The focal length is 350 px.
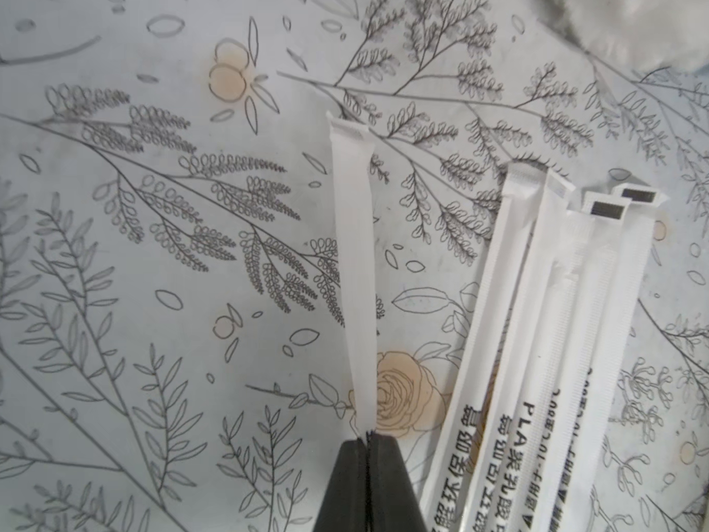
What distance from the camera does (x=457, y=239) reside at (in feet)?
0.396

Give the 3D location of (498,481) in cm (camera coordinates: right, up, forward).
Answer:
(5.0, -6.9, 12.1)

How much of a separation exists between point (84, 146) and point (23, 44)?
0.028 metres

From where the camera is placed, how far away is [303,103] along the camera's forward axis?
10.8 centimetres

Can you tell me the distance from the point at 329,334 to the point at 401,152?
60 mm

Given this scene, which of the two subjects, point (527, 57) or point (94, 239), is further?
point (527, 57)

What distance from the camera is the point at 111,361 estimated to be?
97mm

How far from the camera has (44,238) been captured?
9.3 centimetres

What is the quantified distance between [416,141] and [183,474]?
0.388 feet

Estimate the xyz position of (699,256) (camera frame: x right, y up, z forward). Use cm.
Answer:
(15.1, 0.4, 14.8)

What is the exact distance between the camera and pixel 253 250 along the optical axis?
0.344 feet

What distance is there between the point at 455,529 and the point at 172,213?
12.8 cm

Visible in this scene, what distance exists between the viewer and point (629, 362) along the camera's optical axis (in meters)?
0.139

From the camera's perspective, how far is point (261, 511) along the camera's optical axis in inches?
4.17

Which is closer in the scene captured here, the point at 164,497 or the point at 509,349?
the point at 164,497

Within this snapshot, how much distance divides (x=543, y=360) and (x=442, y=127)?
0.085m

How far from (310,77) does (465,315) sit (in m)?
0.090

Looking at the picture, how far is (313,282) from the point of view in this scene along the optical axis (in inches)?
4.29

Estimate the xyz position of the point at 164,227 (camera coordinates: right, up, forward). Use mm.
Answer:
(-53, 10, 99)

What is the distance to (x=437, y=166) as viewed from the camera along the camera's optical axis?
0.119 metres

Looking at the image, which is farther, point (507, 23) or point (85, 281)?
point (507, 23)
